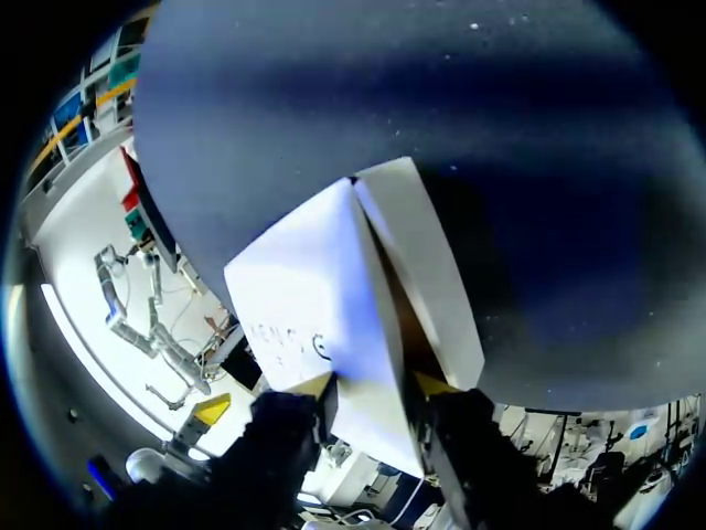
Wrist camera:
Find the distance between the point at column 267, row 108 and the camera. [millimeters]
99mm
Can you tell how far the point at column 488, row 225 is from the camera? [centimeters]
9.0cm
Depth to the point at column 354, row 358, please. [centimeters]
9.5cm
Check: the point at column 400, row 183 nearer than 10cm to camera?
yes
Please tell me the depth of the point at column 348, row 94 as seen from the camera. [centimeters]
7.7cm
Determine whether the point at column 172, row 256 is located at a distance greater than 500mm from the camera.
yes
